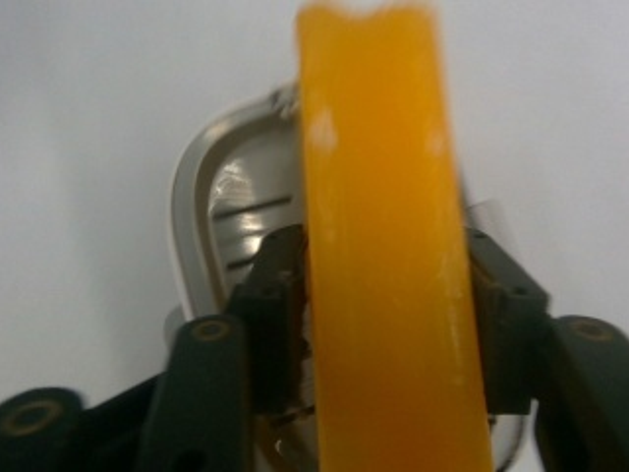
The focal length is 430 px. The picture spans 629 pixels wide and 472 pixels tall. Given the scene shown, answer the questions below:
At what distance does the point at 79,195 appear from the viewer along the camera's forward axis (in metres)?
0.179

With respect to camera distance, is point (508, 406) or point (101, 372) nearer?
point (508, 406)

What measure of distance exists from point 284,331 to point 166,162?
12.5 centimetres

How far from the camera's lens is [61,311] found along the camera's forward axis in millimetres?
172

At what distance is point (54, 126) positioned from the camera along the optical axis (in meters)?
0.183

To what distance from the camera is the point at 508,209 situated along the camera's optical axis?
6.81 inches

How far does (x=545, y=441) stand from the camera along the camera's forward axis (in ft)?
0.212

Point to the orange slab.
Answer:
(384,244)

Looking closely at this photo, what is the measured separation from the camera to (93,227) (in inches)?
6.95

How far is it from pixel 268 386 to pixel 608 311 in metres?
0.155

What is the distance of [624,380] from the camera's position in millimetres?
55

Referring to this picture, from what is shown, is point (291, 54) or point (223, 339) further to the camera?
point (291, 54)

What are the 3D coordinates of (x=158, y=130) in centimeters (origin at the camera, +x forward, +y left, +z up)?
(18.1, 6.5, 4.4)

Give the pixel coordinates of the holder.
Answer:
[213,197]

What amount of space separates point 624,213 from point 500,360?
5.58 inches

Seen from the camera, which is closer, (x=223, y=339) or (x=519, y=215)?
(x=223, y=339)

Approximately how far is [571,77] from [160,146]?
0.587 feet

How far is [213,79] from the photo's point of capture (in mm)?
184

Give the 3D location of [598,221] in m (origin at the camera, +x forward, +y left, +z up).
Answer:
(0.171, -0.119, 0.006)
